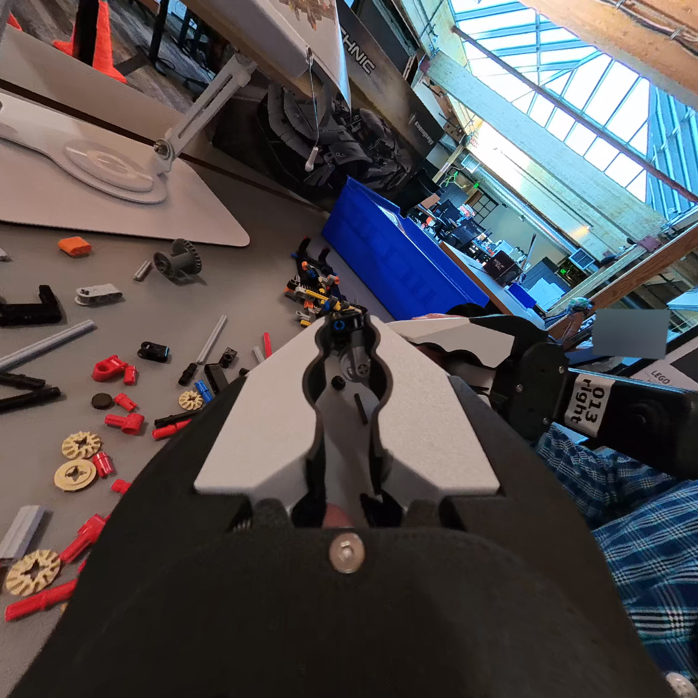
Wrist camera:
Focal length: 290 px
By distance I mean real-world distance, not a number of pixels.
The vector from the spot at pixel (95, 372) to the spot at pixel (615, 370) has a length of 1828 mm.
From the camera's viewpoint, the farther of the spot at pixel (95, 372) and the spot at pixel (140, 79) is the spot at pixel (140, 79).
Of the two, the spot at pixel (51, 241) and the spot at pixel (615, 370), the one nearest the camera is the spot at pixel (51, 241).
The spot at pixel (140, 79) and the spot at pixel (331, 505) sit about 3824 mm from each other.
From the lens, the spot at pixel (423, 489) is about 64 mm away.
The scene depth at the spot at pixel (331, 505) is 190 mm.
